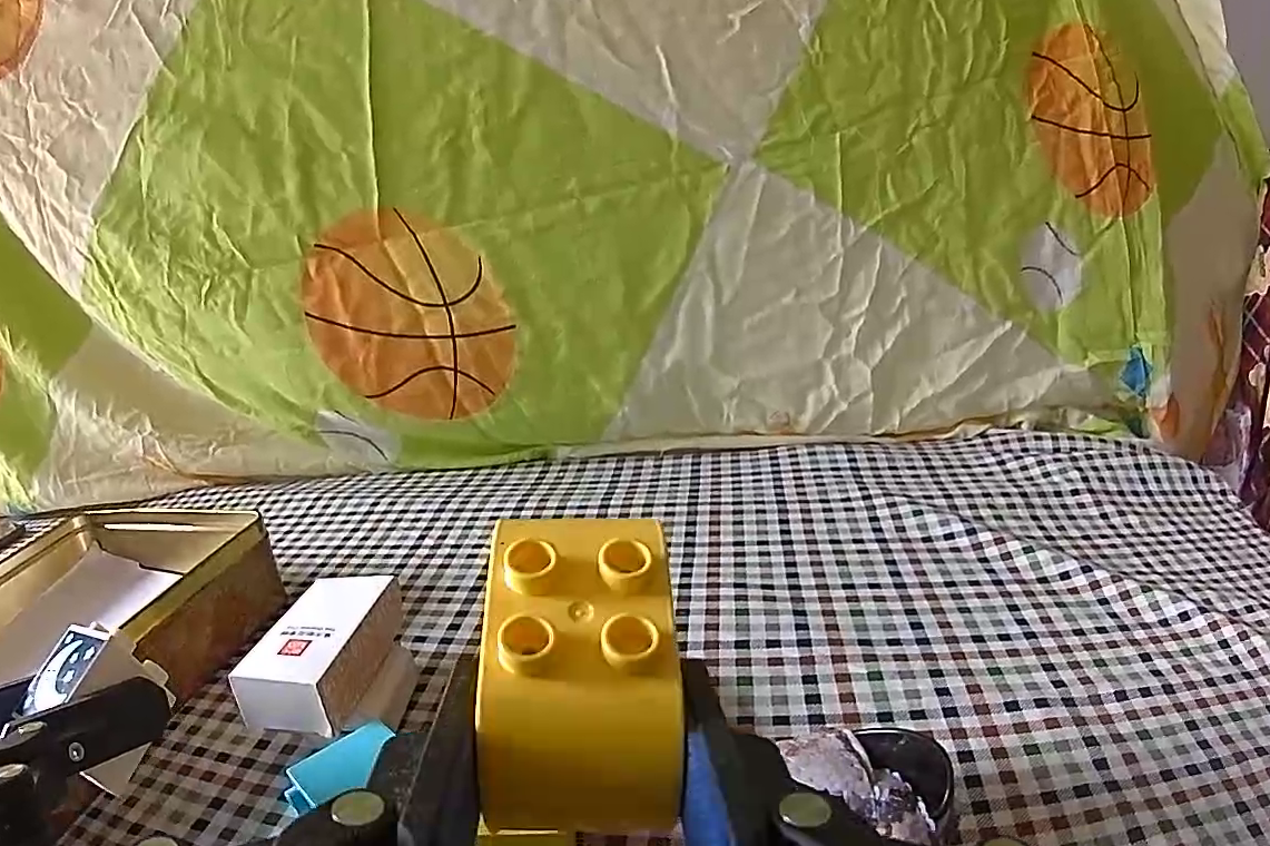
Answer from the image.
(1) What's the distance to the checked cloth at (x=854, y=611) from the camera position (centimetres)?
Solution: 29.7 centimetres
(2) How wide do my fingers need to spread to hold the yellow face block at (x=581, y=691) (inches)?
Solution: 1.2 inches
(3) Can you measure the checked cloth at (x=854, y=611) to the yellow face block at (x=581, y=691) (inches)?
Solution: 9.3 inches
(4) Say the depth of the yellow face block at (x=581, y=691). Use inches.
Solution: 3.9 inches
